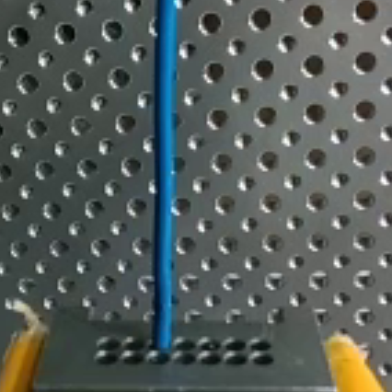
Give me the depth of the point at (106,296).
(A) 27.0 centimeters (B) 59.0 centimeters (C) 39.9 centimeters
C
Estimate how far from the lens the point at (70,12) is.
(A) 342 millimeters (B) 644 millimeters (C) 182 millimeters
A
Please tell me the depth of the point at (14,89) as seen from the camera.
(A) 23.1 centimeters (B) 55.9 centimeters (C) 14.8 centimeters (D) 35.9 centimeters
D
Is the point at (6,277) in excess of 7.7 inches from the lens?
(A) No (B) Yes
B
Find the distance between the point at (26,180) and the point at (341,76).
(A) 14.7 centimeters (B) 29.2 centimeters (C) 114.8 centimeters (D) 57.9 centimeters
A
